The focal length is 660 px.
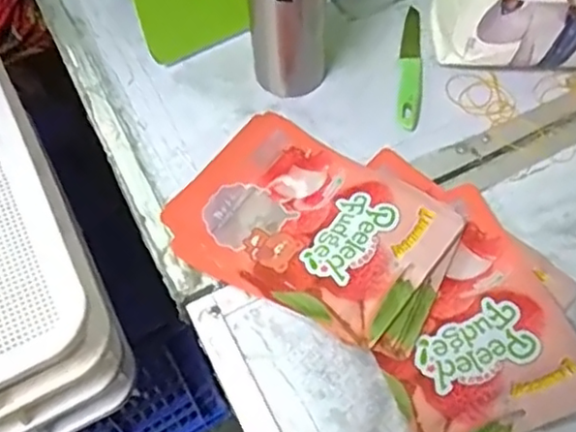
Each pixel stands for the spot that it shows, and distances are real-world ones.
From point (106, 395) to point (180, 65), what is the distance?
1.215ft

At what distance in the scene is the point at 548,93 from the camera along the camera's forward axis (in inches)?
27.13

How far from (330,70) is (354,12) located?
94mm

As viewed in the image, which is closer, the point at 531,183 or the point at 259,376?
the point at 259,376

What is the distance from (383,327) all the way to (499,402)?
10.5 cm

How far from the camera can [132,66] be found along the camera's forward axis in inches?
28.89

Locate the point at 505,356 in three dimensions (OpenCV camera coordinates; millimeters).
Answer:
(175, 113, 532)

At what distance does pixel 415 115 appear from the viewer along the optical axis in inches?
26.78

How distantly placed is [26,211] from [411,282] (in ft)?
1.27

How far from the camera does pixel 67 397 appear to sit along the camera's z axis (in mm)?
644

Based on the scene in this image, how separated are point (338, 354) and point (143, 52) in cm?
41.4

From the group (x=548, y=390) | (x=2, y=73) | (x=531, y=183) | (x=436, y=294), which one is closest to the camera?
(x=548, y=390)

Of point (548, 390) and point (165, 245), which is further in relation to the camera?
point (165, 245)

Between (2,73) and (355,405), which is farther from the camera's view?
(2,73)

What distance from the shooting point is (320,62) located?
68.8cm

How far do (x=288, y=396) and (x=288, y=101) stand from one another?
0.32 m

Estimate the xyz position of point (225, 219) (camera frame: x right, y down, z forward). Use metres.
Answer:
(-0.059, 0.003, 0.617)

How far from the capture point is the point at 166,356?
0.88 metres

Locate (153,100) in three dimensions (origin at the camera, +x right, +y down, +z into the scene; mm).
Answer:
(-146, -126, 710)

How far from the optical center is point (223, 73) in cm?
72.2

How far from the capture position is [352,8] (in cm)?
76.4

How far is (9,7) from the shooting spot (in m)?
0.98

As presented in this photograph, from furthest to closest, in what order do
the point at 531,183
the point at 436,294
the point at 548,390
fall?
the point at 531,183
the point at 436,294
the point at 548,390
